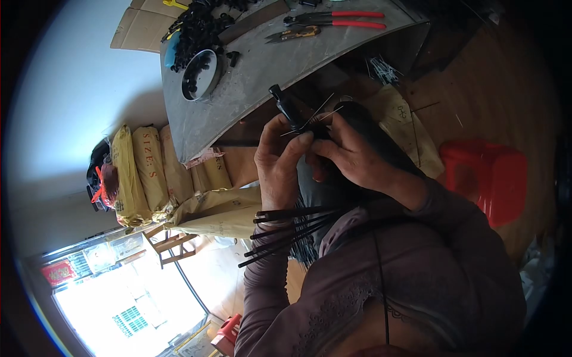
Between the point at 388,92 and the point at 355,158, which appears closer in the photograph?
the point at 355,158

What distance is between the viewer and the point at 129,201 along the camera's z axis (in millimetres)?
767

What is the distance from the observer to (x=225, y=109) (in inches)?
14.81

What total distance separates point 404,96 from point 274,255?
3.506 feet

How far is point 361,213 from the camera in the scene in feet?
1.215

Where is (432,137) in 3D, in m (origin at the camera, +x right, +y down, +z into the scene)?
(0.844, -0.233, 0.818)

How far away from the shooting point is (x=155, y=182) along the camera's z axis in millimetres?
905

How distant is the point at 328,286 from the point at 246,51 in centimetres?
47.8

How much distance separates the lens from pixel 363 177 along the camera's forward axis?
216mm

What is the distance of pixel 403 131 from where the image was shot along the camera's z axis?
2.890 ft

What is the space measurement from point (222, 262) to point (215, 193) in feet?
3.777

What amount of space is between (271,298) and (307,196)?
0.296 m

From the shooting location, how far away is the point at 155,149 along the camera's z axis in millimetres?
996

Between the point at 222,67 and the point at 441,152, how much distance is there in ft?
3.716

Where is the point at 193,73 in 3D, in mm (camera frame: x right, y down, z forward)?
(-270, -290, 405)

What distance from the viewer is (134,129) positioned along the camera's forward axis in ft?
3.410

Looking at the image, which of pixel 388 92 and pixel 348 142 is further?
pixel 388 92

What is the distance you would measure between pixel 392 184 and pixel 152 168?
1228 millimetres

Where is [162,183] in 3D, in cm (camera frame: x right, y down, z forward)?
(-79.7, 4.3, 95.9)

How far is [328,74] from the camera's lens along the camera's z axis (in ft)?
3.254
